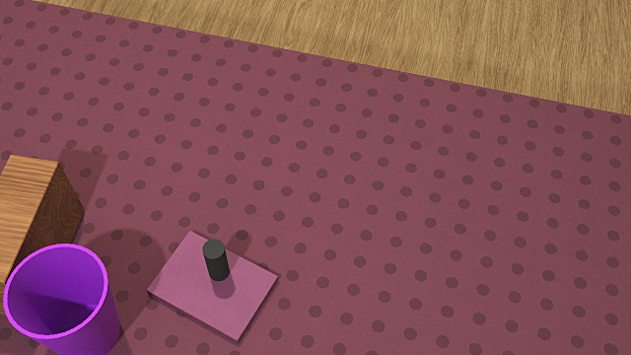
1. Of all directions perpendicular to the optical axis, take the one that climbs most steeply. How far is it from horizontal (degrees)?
32
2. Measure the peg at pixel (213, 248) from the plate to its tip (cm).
4.8
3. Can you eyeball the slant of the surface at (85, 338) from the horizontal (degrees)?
83
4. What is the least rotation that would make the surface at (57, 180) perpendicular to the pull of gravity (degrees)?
90
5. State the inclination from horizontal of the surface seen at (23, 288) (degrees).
83
